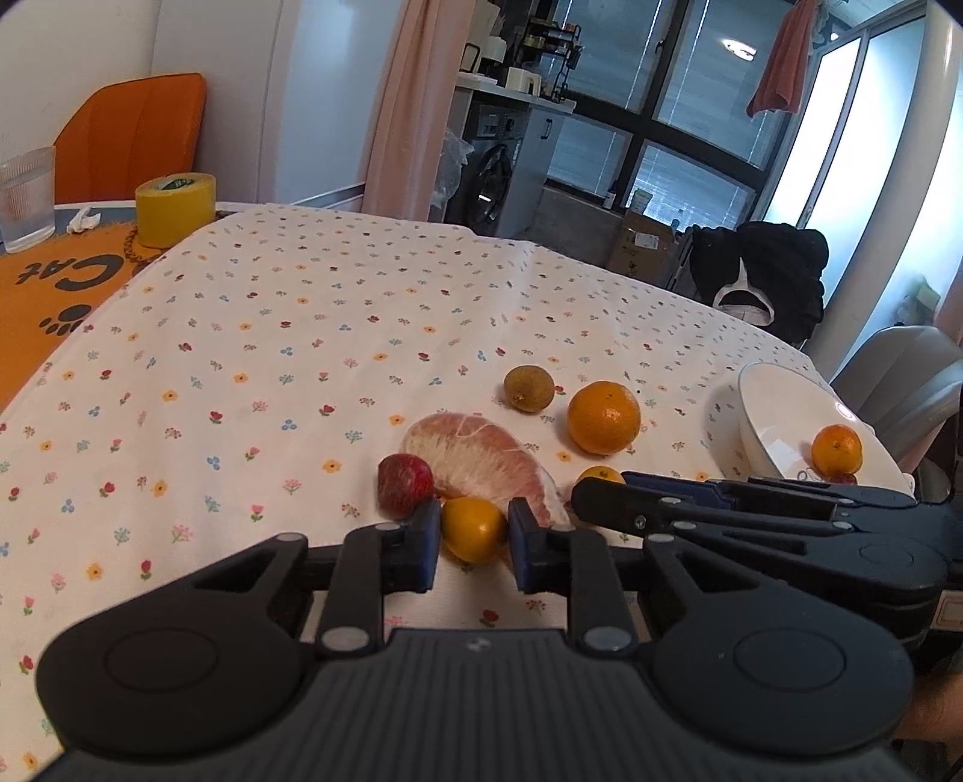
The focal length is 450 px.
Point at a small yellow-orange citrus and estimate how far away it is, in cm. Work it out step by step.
Location: (474, 530)
Opposite edges: (473, 497), (473, 565)
Apparent size = 565 − 497 = 68 px
Actual size ≈ 2.3 cm
Distance = focal length × actual size / apparent size = 450 × 2.3 / 68 = 15.2 cm
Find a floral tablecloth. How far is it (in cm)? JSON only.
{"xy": [289, 337], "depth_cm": 24.8}
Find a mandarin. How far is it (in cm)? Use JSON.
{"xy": [835, 450], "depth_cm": 25.5}
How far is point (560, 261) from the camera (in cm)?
43.6
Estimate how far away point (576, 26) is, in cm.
190.1
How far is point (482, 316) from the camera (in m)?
0.302
